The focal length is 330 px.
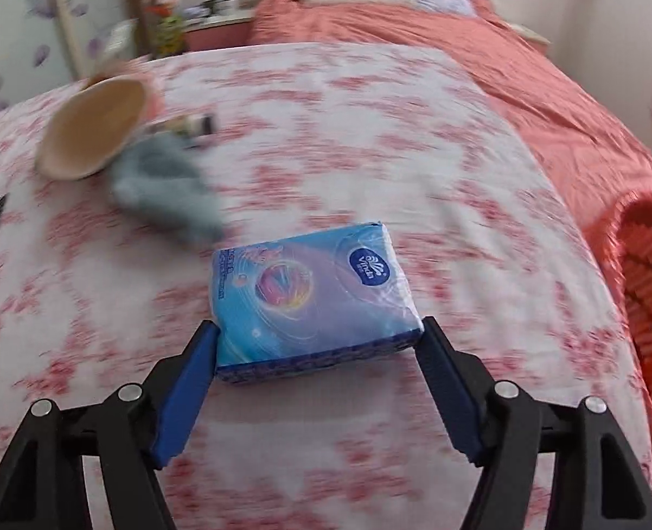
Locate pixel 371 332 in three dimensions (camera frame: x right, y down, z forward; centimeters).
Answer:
(1.5, 2.2, 10.6)

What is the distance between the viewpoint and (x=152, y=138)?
162mm

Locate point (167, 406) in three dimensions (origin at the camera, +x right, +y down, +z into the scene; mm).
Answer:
(-37, 34, 69)

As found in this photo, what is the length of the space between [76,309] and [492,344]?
20.4 centimetres

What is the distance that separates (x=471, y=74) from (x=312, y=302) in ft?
3.807

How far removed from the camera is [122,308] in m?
0.140

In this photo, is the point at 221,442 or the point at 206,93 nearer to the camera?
the point at 221,442

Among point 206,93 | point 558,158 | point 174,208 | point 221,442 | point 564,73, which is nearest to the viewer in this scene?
point 221,442

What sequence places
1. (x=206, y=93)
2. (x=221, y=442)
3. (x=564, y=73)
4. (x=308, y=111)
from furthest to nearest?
(x=564, y=73) → (x=206, y=93) → (x=308, y=111) → (x=221, y=442)

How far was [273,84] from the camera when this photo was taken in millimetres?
270

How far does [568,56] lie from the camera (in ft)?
6.362

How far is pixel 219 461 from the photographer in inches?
4.16

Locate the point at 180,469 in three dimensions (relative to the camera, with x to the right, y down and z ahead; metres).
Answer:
(-0.054, 0.079, 0.102)

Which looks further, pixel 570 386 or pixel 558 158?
pixel 558 158

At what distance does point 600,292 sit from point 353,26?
4.940 feet

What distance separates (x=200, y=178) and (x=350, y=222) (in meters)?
0.087

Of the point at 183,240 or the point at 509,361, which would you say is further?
the point at 183,240

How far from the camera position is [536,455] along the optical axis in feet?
0.167

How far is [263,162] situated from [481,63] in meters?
1.240

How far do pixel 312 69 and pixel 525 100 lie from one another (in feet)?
2.976

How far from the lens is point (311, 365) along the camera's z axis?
0.356 ft

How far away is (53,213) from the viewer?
0.177m

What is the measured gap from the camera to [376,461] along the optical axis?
0.352ft
